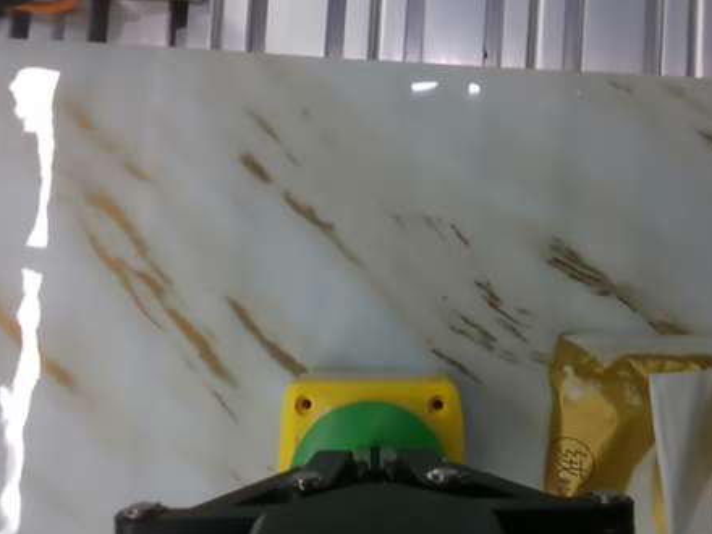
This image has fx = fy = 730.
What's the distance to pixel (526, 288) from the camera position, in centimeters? 35.6
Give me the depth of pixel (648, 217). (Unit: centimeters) 35.5
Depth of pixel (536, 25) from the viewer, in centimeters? 36.5
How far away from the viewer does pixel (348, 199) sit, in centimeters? 36.4
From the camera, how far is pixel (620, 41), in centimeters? 36.2
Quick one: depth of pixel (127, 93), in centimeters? 37.3
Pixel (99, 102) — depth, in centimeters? 37.3
